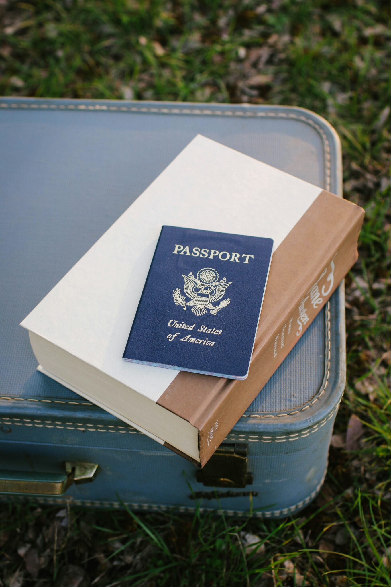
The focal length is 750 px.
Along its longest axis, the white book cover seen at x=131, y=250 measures 23.2 cm.
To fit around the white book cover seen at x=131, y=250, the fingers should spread 14.5 cm.
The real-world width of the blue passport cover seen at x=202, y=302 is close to 8.8 cm.
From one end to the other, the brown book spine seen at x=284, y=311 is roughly 22.9 cm.
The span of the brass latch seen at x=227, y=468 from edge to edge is 4.5 cm.
